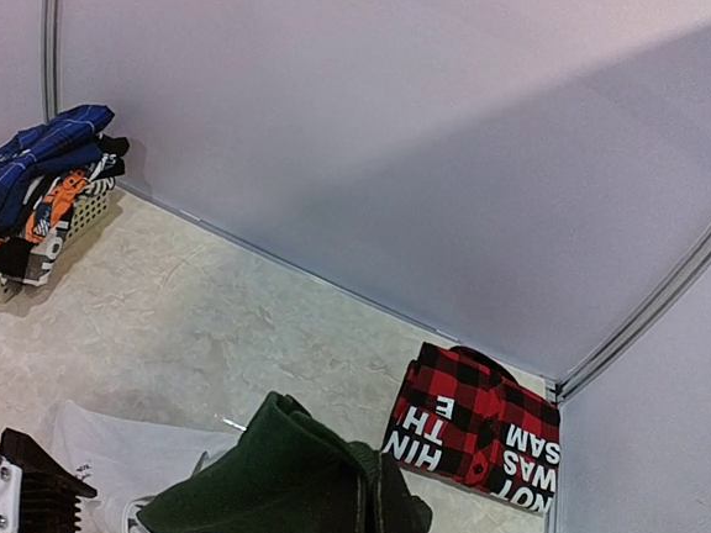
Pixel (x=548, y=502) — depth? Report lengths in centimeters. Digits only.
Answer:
50.9
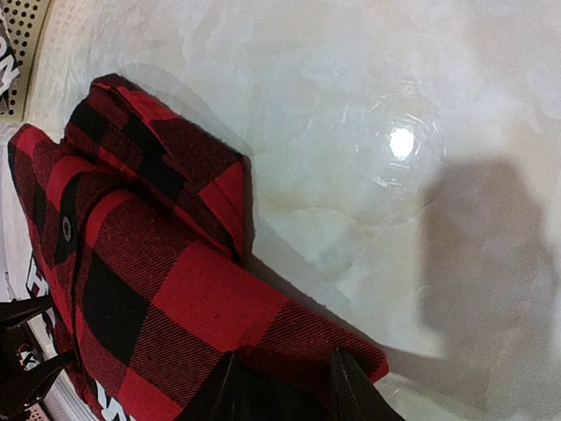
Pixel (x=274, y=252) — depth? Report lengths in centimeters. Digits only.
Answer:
11.5
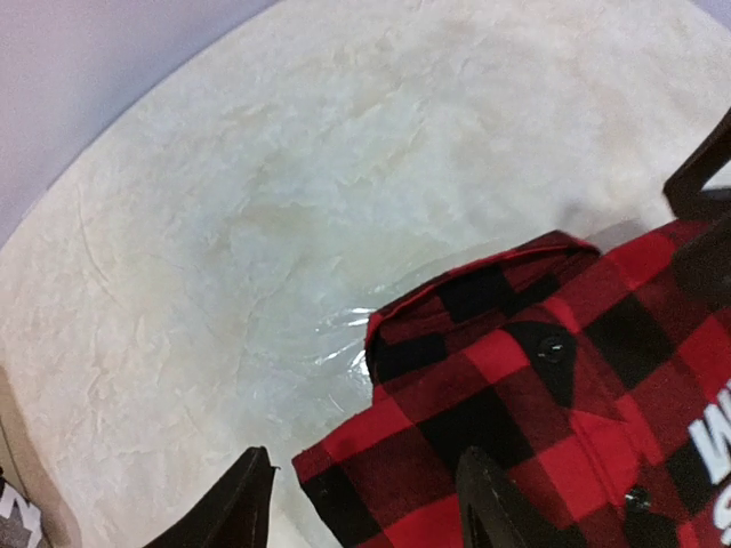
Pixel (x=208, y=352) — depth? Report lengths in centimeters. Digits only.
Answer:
22.5
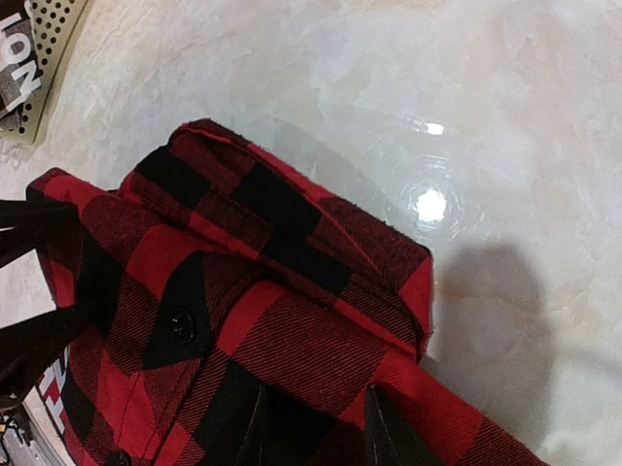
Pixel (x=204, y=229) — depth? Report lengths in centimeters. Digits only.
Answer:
13.6
